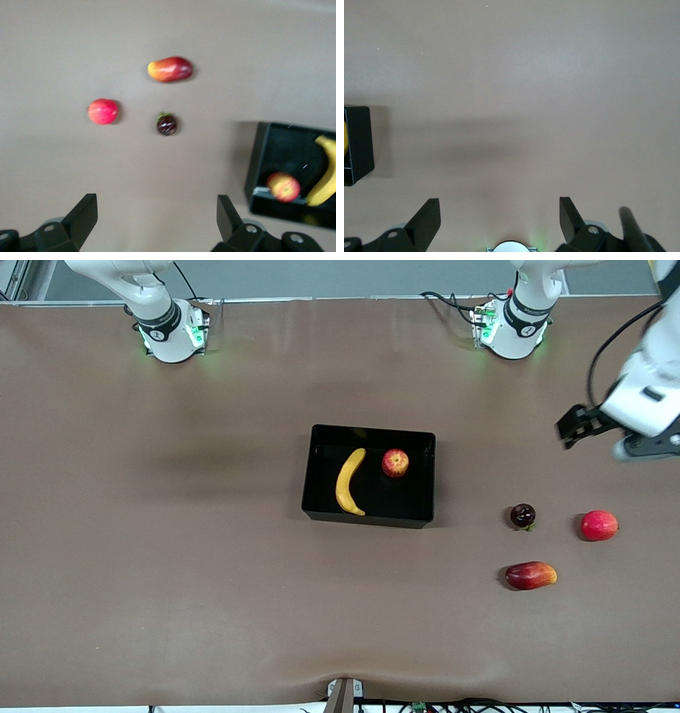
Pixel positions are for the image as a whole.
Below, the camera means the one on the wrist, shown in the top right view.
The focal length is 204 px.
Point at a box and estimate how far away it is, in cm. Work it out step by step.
Pixel: (359, 145)
Endpoints: (359, 106), (359, 179)
Size in the image = 179 - 106 = 73 px
Physical size ≈ 22.9 cm
Distance from the camera = focal length · physical size / size in the image = 204 · 22.9 / 73 = 64.0 cm
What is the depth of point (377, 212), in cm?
74.4
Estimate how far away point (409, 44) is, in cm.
62.3
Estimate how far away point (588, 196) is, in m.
0.695
